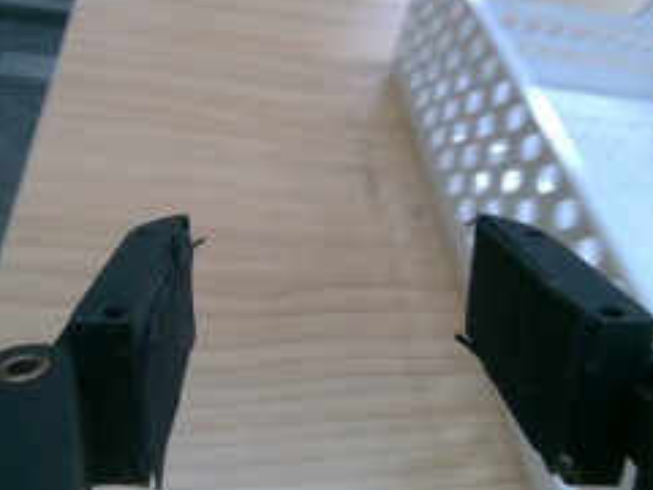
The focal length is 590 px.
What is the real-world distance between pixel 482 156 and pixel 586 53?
17.6cm

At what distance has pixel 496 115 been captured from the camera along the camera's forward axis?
0.713ft

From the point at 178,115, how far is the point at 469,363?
0.558ft

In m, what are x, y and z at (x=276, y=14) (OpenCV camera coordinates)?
(-0.032, -0.142, 0.359)

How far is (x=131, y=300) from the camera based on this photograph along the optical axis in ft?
0.236

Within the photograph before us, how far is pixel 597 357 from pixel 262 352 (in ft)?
0.474

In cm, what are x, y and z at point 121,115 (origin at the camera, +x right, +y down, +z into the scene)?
(-9.6, -6.1, 26.7)

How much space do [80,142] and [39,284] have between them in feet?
0.253

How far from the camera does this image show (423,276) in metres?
0.247

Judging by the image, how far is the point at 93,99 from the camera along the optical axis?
26.9 cm

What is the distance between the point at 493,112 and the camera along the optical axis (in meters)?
0.219

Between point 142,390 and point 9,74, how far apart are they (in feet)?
4.150

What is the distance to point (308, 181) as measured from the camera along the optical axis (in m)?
0.268

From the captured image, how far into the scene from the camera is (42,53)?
1.177 m

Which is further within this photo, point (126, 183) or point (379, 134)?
point (379, 134)

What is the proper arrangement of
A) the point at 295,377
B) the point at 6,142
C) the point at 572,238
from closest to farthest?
the point at 572,238 → the point at 295,377 → the point at 6,142

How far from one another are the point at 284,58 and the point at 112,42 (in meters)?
0.094

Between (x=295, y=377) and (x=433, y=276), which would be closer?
(x=295, y=377)

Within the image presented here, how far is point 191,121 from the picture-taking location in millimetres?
276

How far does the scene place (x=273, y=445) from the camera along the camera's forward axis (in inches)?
7.32

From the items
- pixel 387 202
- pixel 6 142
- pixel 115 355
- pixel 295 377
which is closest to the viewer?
pixel 115 355

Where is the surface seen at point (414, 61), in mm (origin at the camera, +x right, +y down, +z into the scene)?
(44, -93, 301)

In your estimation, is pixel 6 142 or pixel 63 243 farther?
pixel 6 142
